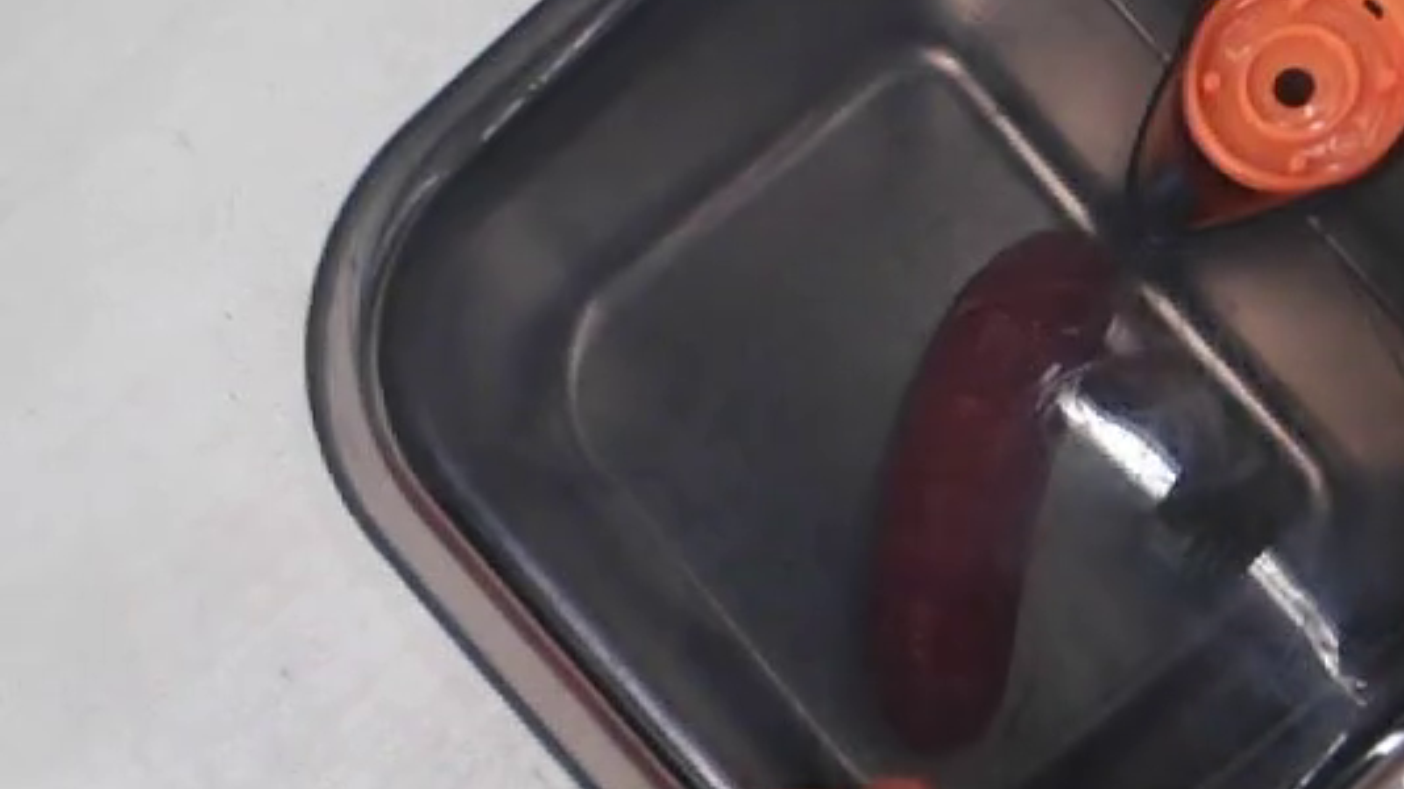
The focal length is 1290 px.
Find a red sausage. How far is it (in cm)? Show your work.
Location: (979, 430)
Edge pixels: (901, 736), (1042, 235)
Apparent size = sqrt((1042 - 901)**2 + (736 - 235)**2) = 520 px
Actual size ~ 9.1 cm
Distance from the camera = focal length * actual size / apparent size = 1290 * 9.1 / 520 = 22.6 cm
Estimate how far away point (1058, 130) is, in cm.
23.2
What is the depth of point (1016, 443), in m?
0.217
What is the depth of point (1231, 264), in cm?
22.7
